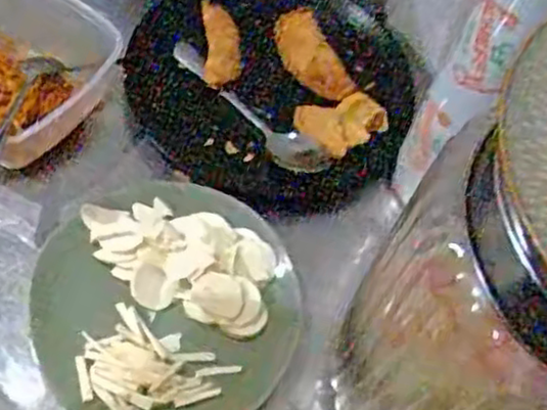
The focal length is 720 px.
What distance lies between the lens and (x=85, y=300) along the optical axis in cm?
55.7

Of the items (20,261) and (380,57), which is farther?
(380,57)

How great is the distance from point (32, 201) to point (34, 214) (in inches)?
0.54

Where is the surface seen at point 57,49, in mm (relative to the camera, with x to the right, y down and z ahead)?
(-205, -148, 666)

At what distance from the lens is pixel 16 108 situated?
2.002 feet

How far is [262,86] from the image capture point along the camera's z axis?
68.4 cm

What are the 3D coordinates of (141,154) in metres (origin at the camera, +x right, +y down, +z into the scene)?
(-0.119, -0.045, 0.644)

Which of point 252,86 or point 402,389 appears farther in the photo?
point 252,86

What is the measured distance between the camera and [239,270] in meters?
0.58

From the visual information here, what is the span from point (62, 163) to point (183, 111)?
123 millimetres

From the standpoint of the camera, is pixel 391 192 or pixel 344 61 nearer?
pixel 391 192

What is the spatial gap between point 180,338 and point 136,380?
0.155ft

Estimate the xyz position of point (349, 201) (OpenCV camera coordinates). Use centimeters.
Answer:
(6.7, -0.3, 65.0)

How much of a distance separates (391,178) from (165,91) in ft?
0.73

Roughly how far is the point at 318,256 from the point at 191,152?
14.7 cm

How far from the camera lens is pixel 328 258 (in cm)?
64.4

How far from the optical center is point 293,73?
2.287ft

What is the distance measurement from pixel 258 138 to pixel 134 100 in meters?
0.12

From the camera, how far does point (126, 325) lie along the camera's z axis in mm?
545

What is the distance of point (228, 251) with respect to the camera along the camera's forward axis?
0.58 m

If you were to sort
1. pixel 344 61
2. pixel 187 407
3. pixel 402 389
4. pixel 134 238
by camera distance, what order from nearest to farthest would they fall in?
pixel 402 389 → pixel 187 407 → pixel 134 238 → pixel 344 61

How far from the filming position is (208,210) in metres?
0.60

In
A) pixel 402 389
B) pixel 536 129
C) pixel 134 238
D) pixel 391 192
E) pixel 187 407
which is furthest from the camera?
pixel 391 192
